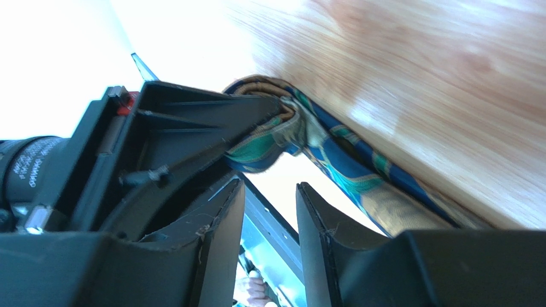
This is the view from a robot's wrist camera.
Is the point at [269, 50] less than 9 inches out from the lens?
Yes.
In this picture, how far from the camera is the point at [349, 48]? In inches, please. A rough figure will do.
About 5 inches.
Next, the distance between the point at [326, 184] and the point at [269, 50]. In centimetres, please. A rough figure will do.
About 10 centimetres.
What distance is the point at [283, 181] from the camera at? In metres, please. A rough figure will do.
About 0.27 metres.
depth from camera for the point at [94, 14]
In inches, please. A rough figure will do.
About 25 inches.
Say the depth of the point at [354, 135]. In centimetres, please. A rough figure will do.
About 14 centimetres.
